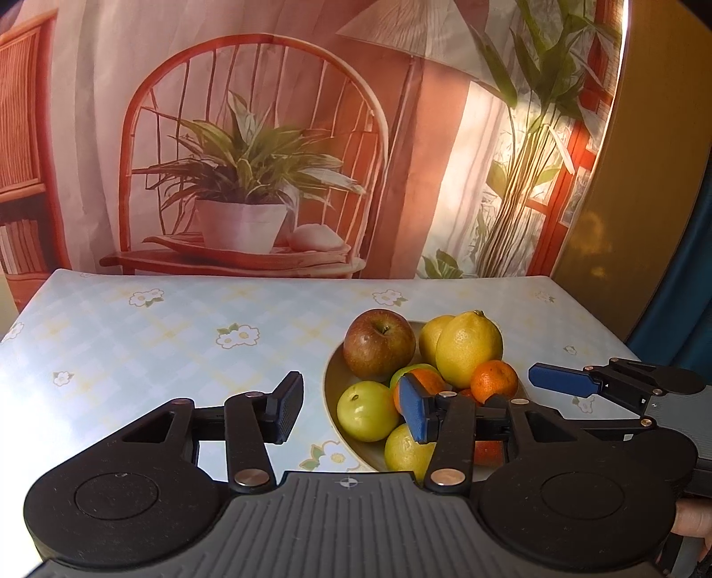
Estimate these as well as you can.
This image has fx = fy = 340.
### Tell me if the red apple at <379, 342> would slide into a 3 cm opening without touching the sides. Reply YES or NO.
NO

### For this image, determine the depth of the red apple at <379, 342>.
Somewhere near 26.9 cm.

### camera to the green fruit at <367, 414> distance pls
22.4 cm.

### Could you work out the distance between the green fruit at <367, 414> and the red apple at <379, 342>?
~6.5 cm

